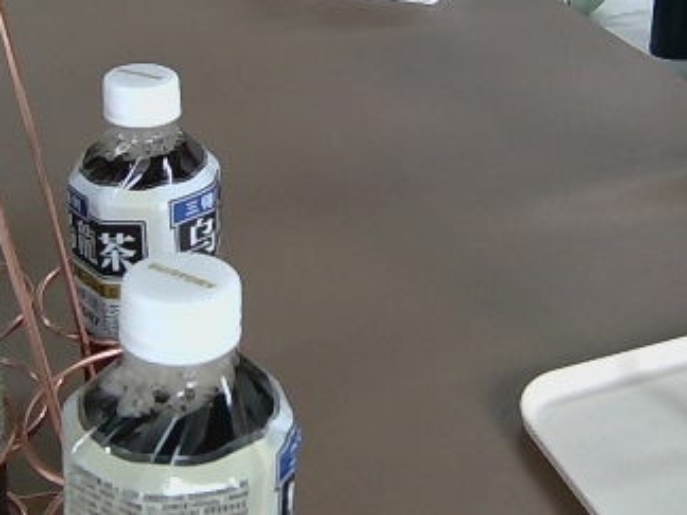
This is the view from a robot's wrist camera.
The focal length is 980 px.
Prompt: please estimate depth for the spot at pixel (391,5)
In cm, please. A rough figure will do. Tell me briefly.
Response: It's 121 cm away.

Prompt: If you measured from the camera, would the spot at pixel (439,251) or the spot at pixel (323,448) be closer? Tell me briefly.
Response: That would be the spot at pixel (323,448).

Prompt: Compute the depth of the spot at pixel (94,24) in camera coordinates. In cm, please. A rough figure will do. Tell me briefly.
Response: Estimated at 119 cm.

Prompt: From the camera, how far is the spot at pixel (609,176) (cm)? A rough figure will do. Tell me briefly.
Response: 78 cm, roughly.

